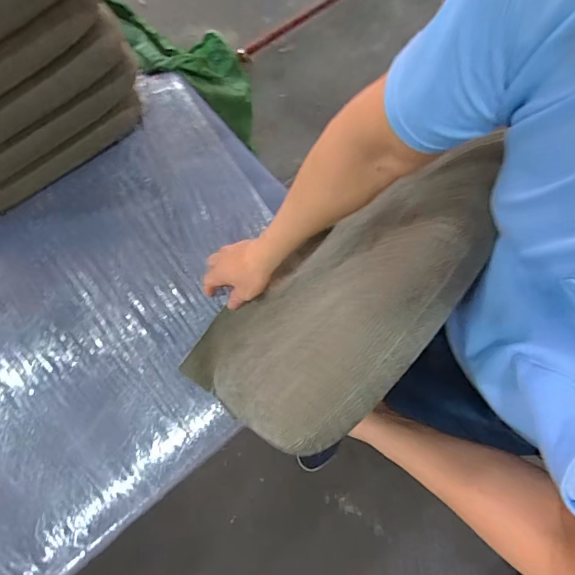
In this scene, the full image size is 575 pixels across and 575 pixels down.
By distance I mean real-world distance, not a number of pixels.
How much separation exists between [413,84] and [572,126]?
0.431 feet

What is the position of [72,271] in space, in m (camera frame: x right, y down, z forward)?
(-0.374, -0.028, 0.726)

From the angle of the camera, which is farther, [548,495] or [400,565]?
[400,565]

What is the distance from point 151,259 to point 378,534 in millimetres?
1043

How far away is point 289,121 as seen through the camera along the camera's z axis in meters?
1.573

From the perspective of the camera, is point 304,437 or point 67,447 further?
point 67,447

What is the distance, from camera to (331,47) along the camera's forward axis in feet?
5.368

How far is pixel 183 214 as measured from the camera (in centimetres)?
75.8

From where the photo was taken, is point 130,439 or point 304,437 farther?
point 130,439

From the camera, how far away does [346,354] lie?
320 millimetres

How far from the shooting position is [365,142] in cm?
41.0

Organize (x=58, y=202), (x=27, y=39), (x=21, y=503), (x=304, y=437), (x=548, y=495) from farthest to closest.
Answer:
1. (x=58, y=202)
2. (x=21, y=503)
3. (x=27, y=39)
4. (x=548, y=495)
5. (x=304, y=437)

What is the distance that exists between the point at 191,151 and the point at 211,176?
65 mm

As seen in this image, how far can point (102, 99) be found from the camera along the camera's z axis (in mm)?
698

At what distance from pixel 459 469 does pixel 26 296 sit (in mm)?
714

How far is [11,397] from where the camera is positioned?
669 mm

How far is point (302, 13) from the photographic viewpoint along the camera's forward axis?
1615 mm

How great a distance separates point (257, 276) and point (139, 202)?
1.030 feet

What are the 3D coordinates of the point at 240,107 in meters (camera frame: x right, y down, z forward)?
(-0.116, -0.445, 1.026)

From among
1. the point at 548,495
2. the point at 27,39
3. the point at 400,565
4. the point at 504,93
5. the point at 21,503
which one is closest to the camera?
the point at 504,93

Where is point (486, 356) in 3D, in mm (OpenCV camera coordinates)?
(183, 64, 382)

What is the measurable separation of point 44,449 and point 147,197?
1.471 feet

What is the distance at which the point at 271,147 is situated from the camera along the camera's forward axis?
150.5cm
